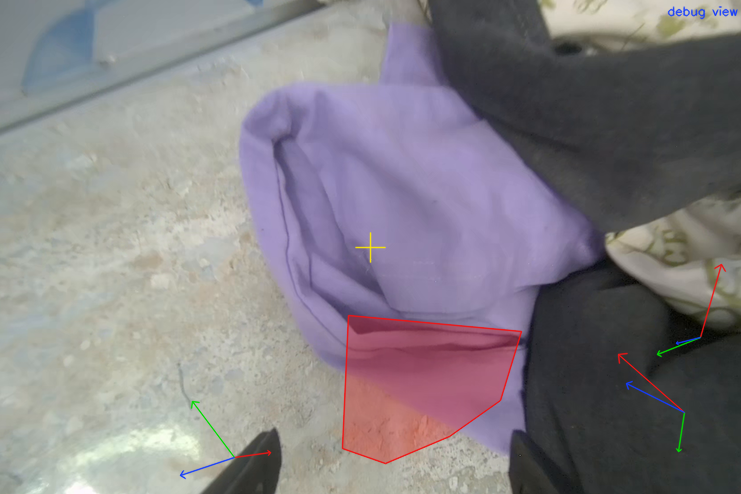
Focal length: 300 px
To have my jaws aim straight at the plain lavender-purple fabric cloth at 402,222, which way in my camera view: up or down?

up

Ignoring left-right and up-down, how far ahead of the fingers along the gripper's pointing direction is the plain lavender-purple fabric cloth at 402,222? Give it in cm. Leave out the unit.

7.0

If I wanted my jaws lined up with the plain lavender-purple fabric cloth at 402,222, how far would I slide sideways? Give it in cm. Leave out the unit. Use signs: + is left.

-0.6

